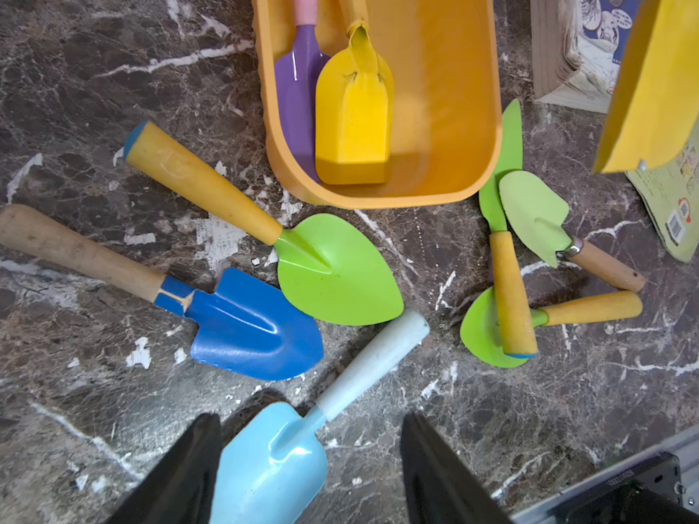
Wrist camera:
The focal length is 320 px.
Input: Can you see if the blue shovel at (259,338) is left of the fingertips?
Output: Yes.
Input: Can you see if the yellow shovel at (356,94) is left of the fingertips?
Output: No.
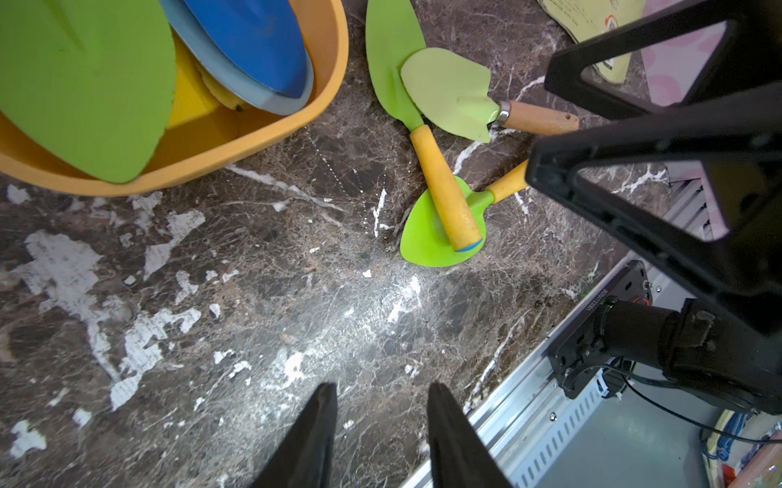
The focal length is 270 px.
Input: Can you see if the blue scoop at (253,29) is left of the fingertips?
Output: Yes.
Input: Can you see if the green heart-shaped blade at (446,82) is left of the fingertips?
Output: No.
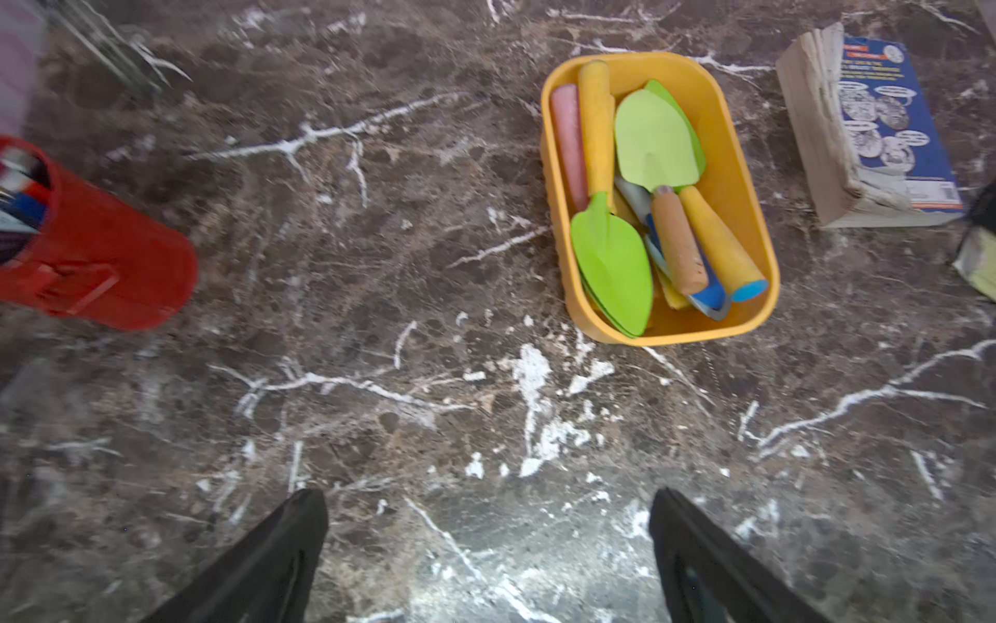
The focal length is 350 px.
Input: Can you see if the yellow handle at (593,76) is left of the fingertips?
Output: No.
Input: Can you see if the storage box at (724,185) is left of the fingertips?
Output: No.
